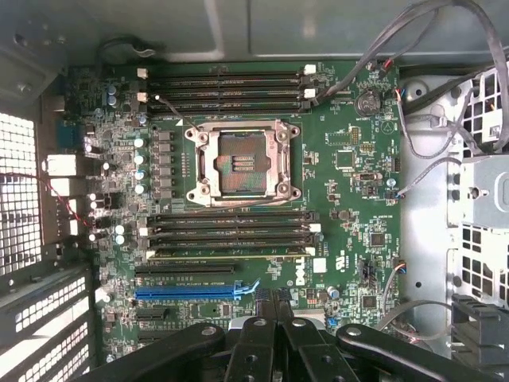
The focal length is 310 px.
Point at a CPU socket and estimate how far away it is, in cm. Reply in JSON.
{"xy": [242, 157], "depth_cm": 28.2}
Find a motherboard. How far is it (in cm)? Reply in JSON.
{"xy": [219, 200], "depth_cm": 28.5}
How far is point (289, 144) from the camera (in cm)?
27.9
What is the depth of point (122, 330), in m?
0.29
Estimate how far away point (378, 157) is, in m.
0.28
